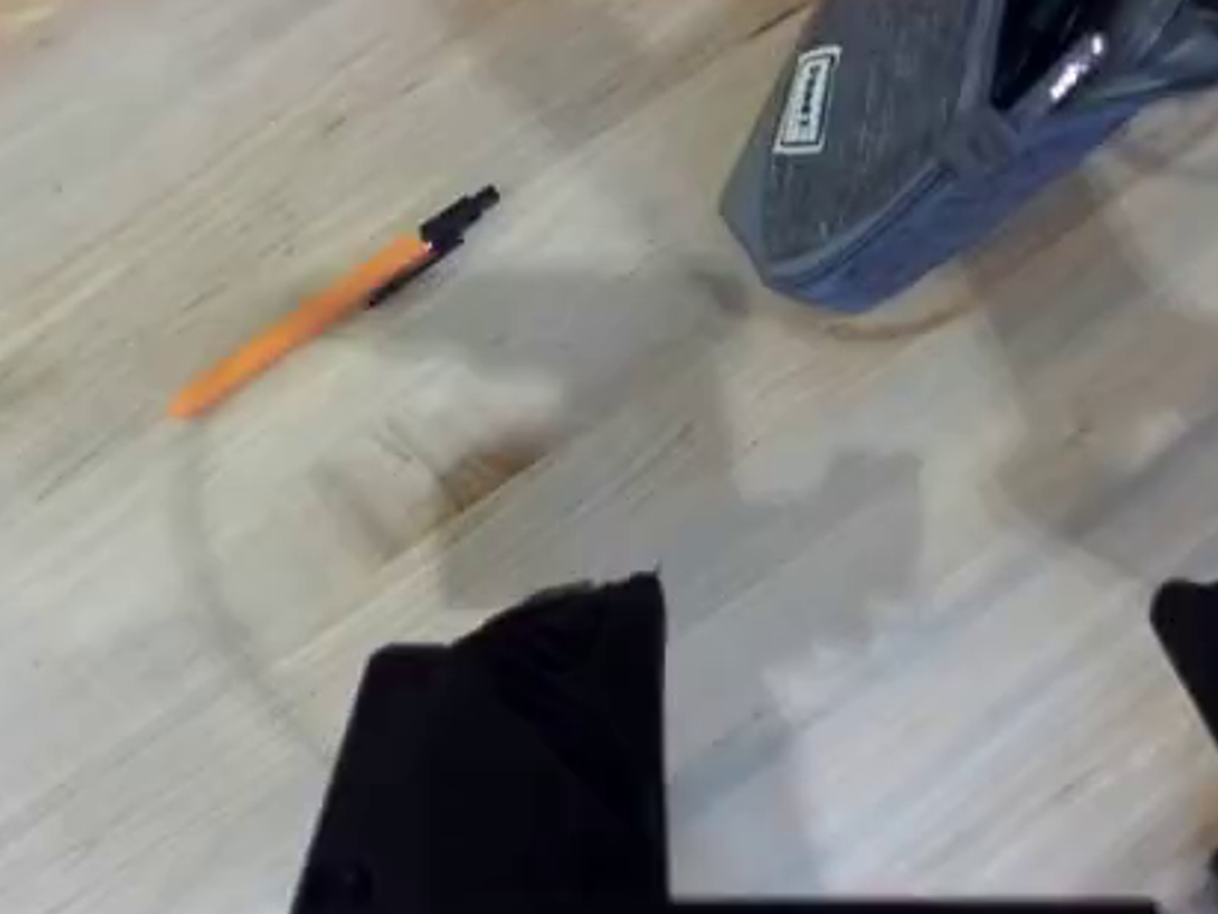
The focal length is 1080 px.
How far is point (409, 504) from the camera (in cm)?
42.0
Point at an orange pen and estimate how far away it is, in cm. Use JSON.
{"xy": [418, 249], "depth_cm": 40.6}
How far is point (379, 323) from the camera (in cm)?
41.3
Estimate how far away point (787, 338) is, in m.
0.437
